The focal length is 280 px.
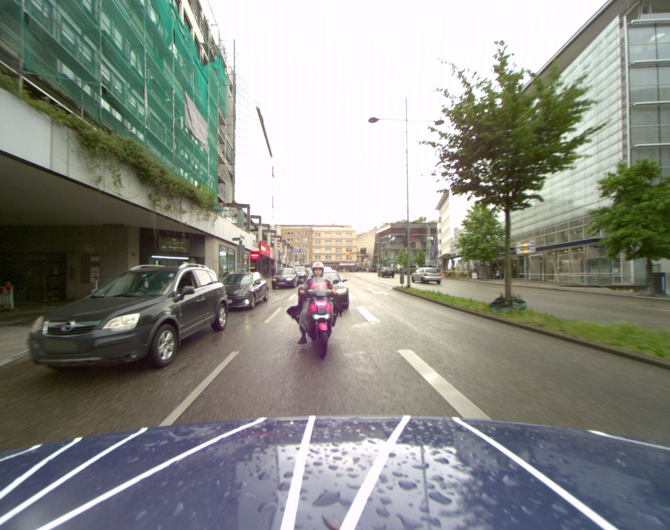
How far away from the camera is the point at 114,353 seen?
3.51 metres

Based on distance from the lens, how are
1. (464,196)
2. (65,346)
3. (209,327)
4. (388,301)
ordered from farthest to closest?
(388,301)
(464,196)
(209,327)
(65,346)

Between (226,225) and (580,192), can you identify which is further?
(580,192)

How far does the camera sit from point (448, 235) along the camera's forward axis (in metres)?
76.3

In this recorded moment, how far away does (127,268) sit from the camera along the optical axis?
14937mm

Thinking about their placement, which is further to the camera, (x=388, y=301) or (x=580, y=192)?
(x=580, y=192)

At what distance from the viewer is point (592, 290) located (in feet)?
66.2

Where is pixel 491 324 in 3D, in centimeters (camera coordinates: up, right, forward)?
(-161, 412, 780)

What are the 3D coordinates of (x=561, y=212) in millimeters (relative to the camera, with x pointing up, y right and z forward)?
(5560, 24207, 32801)

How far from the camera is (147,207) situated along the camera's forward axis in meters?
11.6

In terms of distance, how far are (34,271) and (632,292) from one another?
36.6m

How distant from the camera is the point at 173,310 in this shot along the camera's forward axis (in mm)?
4792

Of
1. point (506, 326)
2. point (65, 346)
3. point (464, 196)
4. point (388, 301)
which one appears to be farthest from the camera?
point (388, 301)

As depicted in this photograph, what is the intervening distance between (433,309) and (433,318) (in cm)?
185

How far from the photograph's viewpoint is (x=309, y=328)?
4.92 metres

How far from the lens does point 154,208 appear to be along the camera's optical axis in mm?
12040

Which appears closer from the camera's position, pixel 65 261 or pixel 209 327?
pixel 209 327

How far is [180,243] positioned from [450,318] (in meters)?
16.1

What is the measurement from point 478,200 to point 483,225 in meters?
28.0

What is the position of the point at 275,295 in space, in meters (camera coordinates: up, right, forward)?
(-1.90, -3.74, 16.68)

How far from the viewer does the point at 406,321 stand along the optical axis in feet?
27.8

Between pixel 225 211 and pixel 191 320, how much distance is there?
2075 centimetres

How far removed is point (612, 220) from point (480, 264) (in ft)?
122
